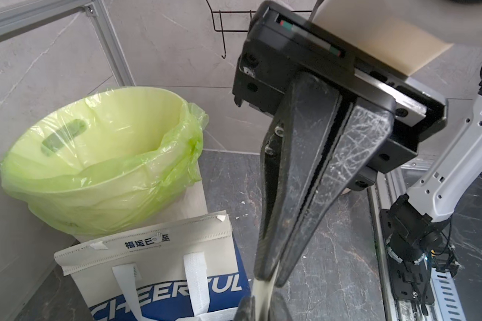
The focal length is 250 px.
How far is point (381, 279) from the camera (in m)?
0.511
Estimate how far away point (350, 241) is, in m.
0.571
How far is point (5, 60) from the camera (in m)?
0.473
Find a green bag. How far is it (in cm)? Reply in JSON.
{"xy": [113, 165], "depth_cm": 31.7}
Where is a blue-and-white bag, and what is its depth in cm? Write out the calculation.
Pixel: (170, 266)
Edge pixels: (91, 314), (246, 274)
Size in the image = √((246 - 91)² + (314 - 274)²) = 160 px
True size ≈ 20.1 cm
Distance = focal length · true size / size in the image = 250 · 20.1 / 160 = 31.4 cm
